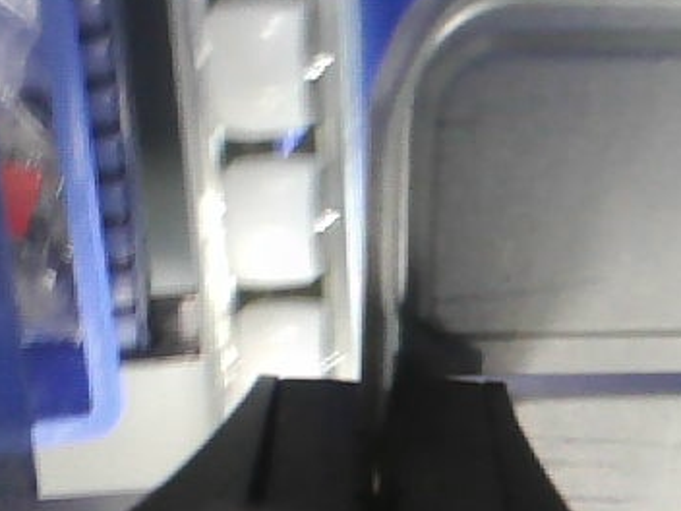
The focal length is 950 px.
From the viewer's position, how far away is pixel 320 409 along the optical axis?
108 millimetres

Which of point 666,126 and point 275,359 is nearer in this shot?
point 666,126

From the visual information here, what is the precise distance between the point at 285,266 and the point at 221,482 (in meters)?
0.152

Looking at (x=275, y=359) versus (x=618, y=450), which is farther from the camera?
(x=275, y=359)

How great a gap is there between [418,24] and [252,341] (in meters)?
0.149

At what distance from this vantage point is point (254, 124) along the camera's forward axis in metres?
0.236

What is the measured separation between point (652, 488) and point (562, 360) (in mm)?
25

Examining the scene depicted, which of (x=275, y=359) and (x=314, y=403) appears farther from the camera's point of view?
(x=275, y=359)

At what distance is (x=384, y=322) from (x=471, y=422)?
19 mm

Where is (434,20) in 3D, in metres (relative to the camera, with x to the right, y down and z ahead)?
(0.011, -0.027, 0.108)

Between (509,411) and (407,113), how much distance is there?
3.6 cm

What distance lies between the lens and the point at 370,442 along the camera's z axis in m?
0.101

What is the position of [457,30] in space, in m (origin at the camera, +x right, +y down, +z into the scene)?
(0.013, -0.026, 0.109)

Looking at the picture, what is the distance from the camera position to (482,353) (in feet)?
0.408

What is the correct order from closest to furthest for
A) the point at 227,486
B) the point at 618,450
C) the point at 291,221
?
the point at 227,486, the point at 618,450, the point at 291,221

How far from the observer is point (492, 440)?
99 mm

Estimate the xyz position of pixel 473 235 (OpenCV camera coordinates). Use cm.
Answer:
(1.6, -0.3, 11.8)

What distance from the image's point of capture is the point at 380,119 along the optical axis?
0.112 metres

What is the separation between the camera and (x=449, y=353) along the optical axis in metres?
0.119

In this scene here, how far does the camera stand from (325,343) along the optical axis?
244 mm

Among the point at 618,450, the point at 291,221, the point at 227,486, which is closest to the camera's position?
the point at 227,486

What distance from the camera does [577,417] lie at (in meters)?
0.132
